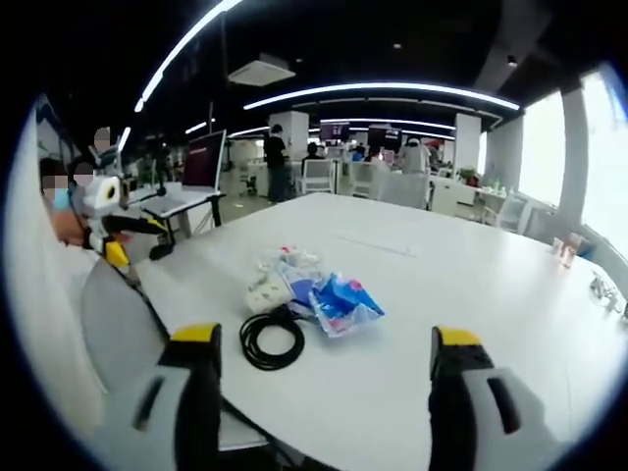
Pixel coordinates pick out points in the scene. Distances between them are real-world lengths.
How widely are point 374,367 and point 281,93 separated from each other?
524.3cm

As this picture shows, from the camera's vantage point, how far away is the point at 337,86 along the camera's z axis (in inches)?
135.55

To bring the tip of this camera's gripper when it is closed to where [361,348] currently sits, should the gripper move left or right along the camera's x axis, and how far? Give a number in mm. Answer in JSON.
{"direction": "right", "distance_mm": 51}

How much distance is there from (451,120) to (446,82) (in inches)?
94.27

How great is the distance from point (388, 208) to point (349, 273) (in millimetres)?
671

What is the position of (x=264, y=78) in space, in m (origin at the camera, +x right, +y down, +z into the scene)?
(-1.027, -2.768, 2.665)

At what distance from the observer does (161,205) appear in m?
0.595

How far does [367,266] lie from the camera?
535mm

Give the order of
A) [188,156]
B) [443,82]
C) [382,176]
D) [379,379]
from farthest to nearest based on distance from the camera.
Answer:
[443,82], [382,176], [188,156], [379,379]

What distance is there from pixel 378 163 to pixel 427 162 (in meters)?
0.731

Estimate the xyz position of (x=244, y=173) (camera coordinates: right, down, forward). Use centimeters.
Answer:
(-194.8, -161.3, 464.6)

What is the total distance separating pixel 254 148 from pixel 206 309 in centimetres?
599.8

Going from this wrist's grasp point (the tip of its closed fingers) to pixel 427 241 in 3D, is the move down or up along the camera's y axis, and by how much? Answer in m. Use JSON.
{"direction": "up", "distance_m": 0.043}

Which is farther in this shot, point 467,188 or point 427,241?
point 467,188

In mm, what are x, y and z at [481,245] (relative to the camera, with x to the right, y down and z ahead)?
(635, 30, 651)

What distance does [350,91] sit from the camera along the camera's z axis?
4.137 metres

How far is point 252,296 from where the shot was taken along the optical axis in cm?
33.6

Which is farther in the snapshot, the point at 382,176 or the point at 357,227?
the point at 382,176

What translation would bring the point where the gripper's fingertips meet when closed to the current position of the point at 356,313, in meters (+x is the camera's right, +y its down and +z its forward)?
(0.039, 0.059, 0.168)

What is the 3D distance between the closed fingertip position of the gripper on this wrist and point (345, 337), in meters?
0.226

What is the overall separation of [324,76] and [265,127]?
3.038m

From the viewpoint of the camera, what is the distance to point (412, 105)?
433.4 cm

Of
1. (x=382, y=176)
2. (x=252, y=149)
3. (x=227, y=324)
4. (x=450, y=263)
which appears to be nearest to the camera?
(x=227, y=324)

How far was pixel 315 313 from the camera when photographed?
13.72 inches

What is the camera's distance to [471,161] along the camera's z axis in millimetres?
4090

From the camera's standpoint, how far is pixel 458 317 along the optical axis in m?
0.339
